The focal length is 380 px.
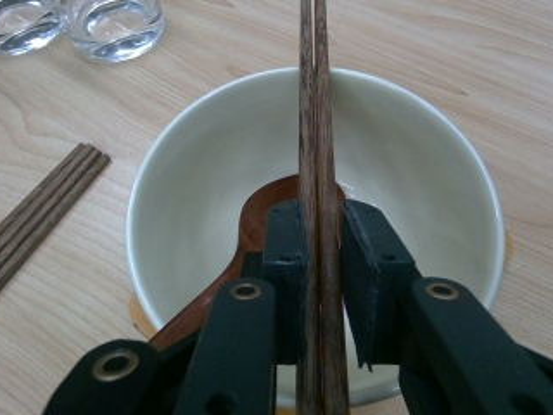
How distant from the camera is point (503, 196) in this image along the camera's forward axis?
0.642 ft

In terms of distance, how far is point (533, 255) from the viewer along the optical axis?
18.0 cm

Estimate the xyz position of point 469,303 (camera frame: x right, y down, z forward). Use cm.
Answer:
(3.4, 1.7, 6.5)

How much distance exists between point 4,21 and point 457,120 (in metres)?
0.310

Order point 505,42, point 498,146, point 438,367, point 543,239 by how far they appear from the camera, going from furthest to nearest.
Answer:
point 505,42, point 498,146, point 543,239, point 438,367

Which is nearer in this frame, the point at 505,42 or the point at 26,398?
the point at 26,398

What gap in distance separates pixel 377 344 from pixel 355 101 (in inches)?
4.09

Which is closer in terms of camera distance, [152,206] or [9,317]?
[152,206]

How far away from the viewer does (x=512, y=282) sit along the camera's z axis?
0.174 metres

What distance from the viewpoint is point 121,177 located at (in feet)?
0.694

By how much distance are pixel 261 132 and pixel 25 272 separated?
0.137m

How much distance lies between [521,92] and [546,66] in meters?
0.032

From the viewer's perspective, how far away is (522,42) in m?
0.248

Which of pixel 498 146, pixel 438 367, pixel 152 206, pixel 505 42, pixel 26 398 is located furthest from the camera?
pixel 505 42

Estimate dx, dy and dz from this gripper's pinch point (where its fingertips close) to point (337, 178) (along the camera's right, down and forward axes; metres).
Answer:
(0.018, -0.020, 0.068)

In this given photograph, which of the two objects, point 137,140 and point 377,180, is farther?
point 137,140

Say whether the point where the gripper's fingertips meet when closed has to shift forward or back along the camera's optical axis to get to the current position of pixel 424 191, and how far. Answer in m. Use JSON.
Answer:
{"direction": "forward", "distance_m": 0.036}

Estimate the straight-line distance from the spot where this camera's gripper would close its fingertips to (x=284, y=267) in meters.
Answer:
0.039

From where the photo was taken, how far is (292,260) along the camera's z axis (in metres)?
0.076

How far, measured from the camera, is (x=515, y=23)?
0.843 ft

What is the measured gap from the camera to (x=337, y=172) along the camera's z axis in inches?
6.97

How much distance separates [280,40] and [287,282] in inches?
8.83

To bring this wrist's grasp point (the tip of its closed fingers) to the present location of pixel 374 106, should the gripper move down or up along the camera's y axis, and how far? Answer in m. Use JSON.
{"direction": "up", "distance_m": 0.047}

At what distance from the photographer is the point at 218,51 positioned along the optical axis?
25.6 cm

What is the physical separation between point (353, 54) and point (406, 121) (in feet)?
0.412

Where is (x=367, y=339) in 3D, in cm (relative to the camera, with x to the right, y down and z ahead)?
(1.9, 2.7, 7.7)

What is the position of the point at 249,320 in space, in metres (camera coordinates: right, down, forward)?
(-0.004, 0.019, 0.062)
